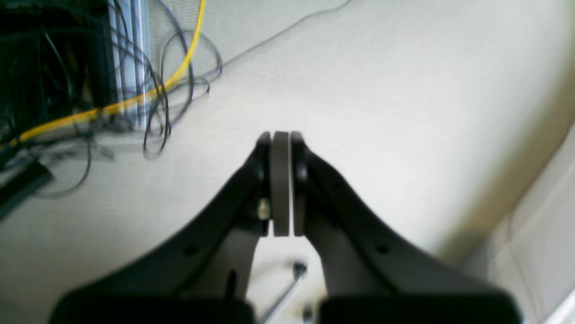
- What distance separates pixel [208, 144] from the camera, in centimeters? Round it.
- around 37 cm
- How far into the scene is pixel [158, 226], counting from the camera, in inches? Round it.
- around 17 in
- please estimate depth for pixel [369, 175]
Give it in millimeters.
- around 430 mm
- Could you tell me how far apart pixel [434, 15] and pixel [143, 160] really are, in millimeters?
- around 447 mm
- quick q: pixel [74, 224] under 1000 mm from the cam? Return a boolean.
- true
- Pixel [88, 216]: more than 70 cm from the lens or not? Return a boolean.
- false
